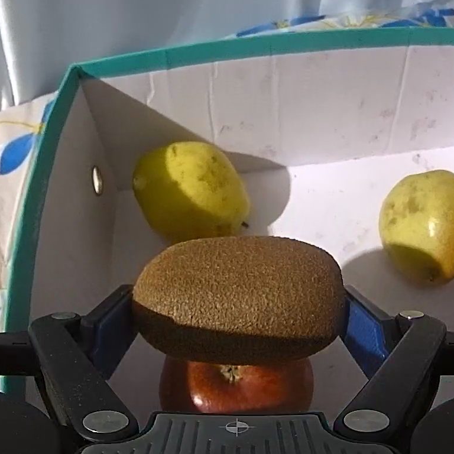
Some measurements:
How long does the brown kiwi at column 222, row 298 measure from end to end?
[A] 16 mm [B] 8 mm [C] 31 mm [D] 62 mm
[D] 62 mm
Is the red apple at column 190, row 386 or the yellow pear at column 429, row 219 the nearer one?
[A] the red apple [B] the yellow pear
[A] the red apple
Judging by the image, how wide do you think the brown kiwi at column 222, row 298 is?
[A] 39 mm [B] 20 mm
[A] 39 mm
Estimate the distance from the camera to the box at column 321, row 120.
[A] 292 mm [B] 495 mm
[A] 292 mm
how far between the red apple at column 190, row 386 and the yellow pear at column 429, row 219
[A] 74 mm [B] 599 mm [C] 149 mm [D] 298 mm
[C] 149 mm
